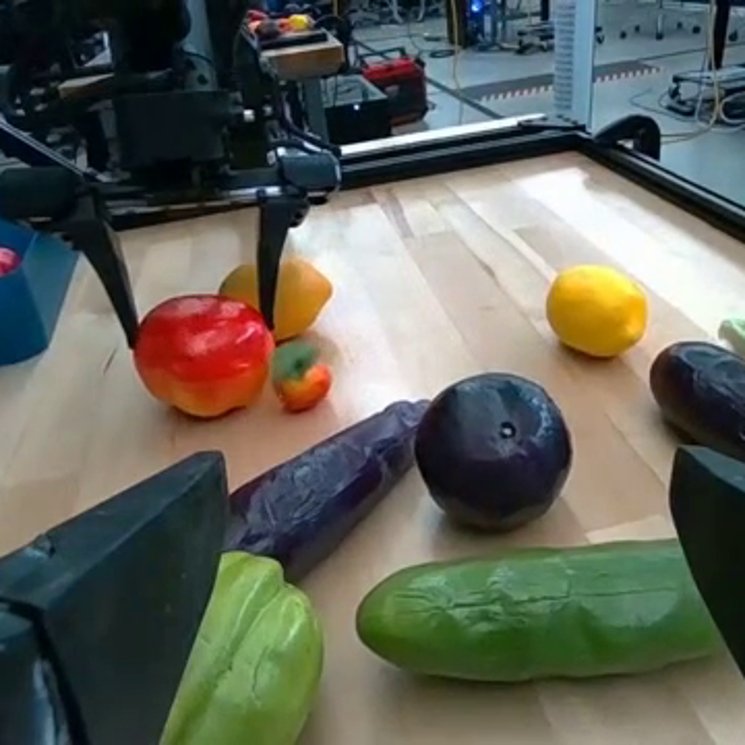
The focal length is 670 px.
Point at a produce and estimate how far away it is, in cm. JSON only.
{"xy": [491, 437], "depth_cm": 28.0}
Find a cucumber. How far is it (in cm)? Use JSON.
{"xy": [588, 611], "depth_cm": 21.9}
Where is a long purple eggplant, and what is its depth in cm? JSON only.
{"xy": [303, 503], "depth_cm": 28.9}
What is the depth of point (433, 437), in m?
0.290
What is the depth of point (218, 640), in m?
0.205
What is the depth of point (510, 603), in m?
0.222
